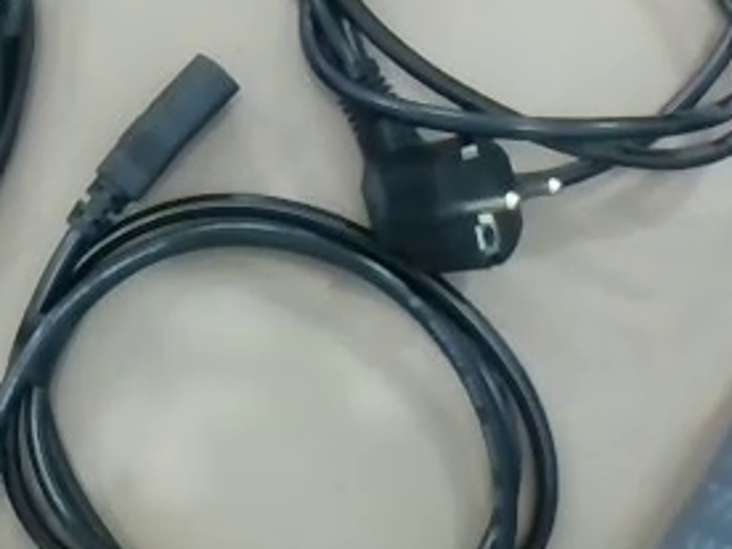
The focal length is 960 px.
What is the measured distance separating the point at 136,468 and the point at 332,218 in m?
0.09

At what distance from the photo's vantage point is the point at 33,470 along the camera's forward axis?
26.2cm

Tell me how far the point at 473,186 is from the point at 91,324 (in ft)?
0.39

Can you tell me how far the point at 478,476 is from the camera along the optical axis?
0.937 feet

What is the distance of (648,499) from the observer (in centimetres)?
29.1

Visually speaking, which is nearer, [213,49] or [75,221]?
[75,221]

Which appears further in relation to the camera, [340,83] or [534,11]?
[534,11]

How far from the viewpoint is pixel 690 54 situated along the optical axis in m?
0.30

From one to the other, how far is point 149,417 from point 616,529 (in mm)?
149

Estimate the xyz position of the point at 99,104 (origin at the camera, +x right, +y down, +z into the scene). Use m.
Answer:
(-0.079, -0.053, 0.283)

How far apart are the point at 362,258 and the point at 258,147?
0.152ft

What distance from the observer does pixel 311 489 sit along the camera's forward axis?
0.28 meters

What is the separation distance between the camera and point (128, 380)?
0.28 m

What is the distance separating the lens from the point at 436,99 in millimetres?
291

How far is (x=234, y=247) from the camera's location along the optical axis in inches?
11.15

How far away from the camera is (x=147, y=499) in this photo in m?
0.27

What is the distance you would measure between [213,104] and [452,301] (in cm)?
8.9

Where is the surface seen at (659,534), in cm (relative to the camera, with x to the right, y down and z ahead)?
(9.5, 8.0, 29.2)

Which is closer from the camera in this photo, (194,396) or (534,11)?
(194,396)

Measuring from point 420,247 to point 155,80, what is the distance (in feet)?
0.32

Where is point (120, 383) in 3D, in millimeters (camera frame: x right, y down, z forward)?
(-72, 31, 276)
